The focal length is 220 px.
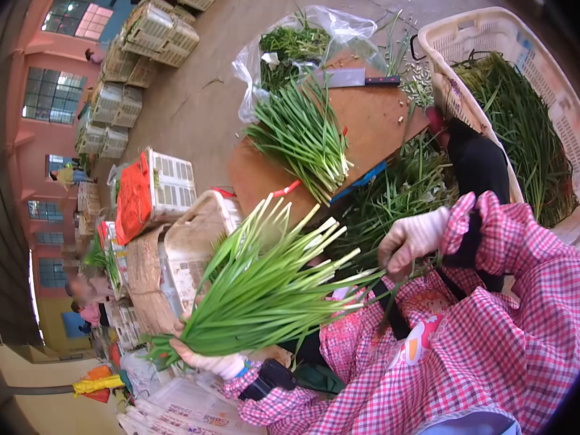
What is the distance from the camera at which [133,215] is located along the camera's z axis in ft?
3.743

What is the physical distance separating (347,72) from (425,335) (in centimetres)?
67.1

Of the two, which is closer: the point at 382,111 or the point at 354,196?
the point at 382,111

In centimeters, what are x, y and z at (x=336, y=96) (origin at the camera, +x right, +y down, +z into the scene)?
(13.8, -34.5, 56.7)

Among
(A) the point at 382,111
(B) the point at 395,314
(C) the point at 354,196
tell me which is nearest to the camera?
(B) the point at 395,314

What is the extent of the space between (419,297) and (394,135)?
0.380 m

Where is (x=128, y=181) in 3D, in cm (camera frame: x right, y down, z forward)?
(-107.3, -23.9, 118.7)

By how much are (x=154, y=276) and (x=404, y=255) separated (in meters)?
1.188

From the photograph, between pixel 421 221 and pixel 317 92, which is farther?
pixel 317 92

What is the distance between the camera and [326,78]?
1.877 ft

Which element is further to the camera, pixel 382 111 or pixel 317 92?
pixel 317 92

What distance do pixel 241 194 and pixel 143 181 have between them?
68.9cm

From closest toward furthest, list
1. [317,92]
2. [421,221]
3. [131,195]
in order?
[421,221], [317,92], [131,195]

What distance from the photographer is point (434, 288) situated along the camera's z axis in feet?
1.178

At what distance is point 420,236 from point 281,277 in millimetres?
209

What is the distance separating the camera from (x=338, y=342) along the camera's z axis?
16.67 inches

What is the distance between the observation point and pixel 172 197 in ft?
3.886

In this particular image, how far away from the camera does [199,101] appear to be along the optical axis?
1.439m

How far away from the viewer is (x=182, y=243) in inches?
38.30

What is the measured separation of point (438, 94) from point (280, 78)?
0.595m

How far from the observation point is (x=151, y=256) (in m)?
1.039

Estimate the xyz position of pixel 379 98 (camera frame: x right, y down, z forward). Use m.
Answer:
(0.244, -0.313, 0.500)

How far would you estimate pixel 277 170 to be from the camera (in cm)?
66.1
